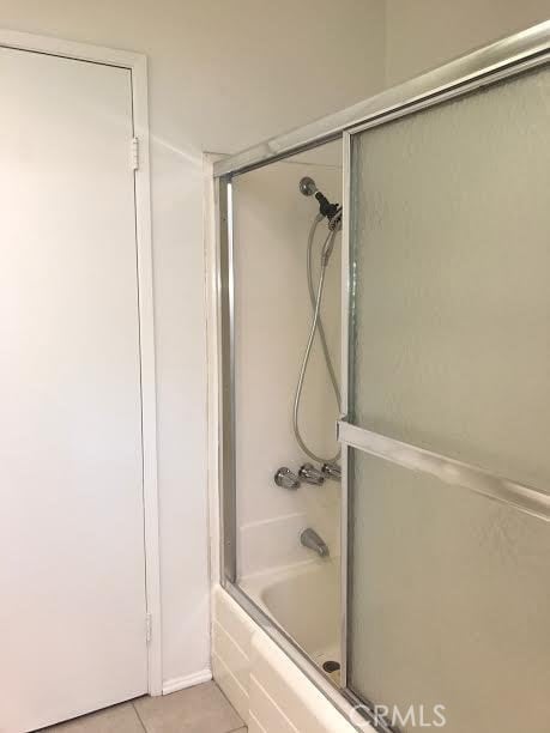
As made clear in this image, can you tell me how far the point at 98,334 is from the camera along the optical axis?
1.95 meters

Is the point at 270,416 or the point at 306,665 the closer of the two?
the point at 306,665

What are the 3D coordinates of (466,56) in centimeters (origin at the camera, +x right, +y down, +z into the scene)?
(35, -56, 112)

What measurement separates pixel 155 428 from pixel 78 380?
0.30m

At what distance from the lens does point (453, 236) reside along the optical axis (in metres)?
1.26

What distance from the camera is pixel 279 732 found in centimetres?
172

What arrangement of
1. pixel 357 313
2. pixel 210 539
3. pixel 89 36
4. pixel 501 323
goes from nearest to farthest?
pixel 501 323
pixel 357 313
pixel 89 36
pixel 210 539

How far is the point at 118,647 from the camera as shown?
6.81 ft

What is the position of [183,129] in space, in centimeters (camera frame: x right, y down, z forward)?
(-30, -77, 202)

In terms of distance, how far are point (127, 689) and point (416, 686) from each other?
3.70 feet

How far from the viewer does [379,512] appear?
151 centimetres

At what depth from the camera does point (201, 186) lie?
2.06 metres

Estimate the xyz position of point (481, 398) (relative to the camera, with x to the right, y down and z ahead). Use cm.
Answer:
(41, 6, 123)

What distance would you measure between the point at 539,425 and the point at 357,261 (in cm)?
60

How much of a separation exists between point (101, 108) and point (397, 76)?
1.12 metres

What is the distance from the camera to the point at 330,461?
92.1 inches

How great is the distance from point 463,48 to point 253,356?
1.24 metres

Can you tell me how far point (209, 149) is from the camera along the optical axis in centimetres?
206

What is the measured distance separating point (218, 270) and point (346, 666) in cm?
128

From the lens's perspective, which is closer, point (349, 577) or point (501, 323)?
point (501, 323)

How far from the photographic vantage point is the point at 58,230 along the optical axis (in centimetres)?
186

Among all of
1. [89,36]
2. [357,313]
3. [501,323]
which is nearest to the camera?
[501,323]

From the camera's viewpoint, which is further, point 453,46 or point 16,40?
point 453,46
